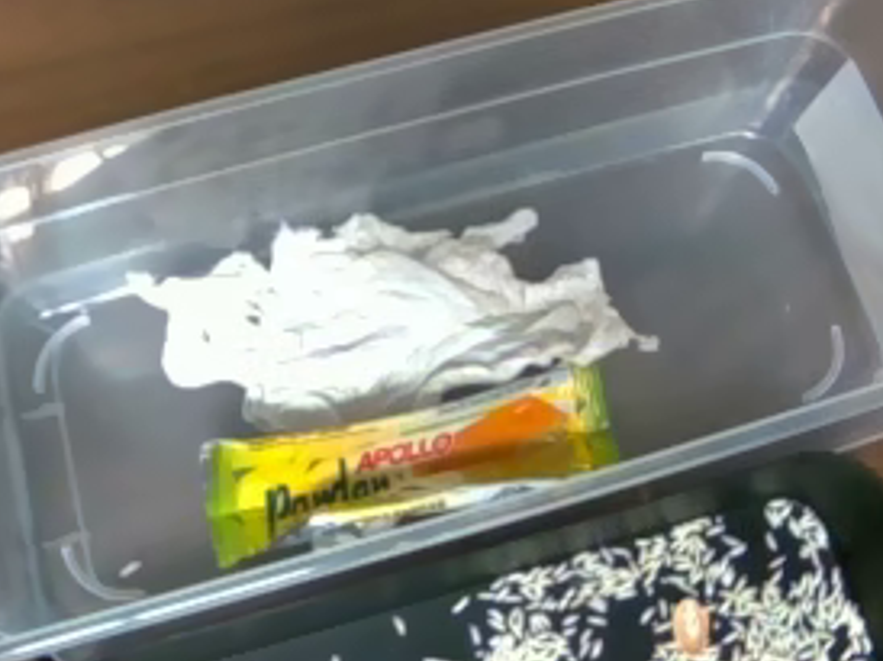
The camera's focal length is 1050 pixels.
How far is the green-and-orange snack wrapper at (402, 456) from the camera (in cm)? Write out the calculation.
True size ≈ 13.5 cm
Endpoints: (209, 509), (601, 403)
Size in pixels = sqrt((601 - 209)^2 + (509 - 403)^2) = 406 px
Depth = focal length * true size / size in pixels = 1050 * 13.5 / 406 = 34.9 cm
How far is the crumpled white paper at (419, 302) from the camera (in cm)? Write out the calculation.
True size ≈ 15.6 cm
Endpoints: (161, 360), (599, 263)
Size in pixels = sqrt((599 - 161)^2 + (360 - 263)^2) = 449 px
Depth = focal length * true size / size in pixels = 1050 * 15.6 / 449 = 36.5 cm
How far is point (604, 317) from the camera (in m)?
0.360
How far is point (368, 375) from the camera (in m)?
0.358
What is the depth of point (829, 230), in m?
0.387
